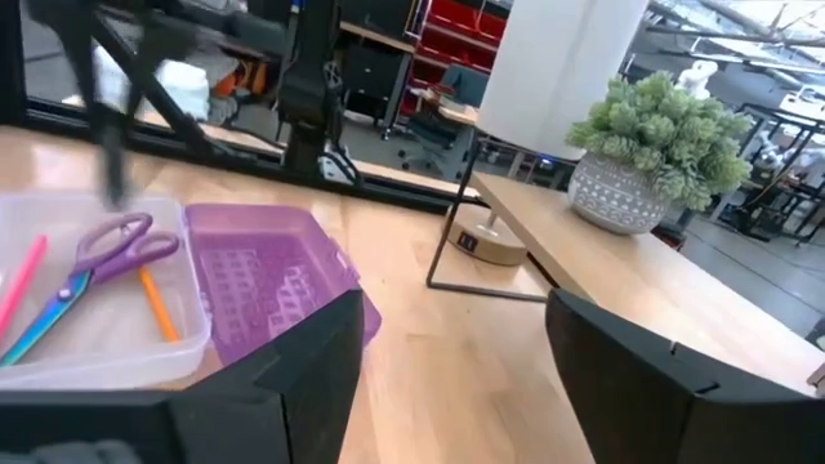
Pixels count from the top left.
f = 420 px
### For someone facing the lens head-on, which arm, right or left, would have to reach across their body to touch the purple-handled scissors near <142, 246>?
left

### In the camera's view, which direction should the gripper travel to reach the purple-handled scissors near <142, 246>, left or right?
left

